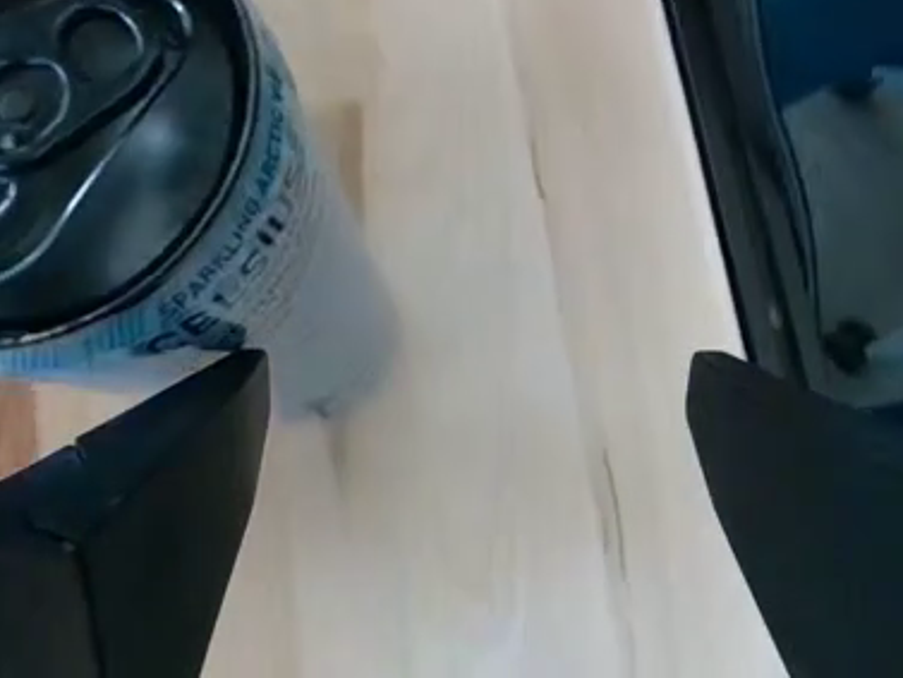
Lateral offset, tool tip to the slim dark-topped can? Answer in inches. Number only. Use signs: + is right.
-2
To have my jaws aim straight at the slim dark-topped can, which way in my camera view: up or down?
up
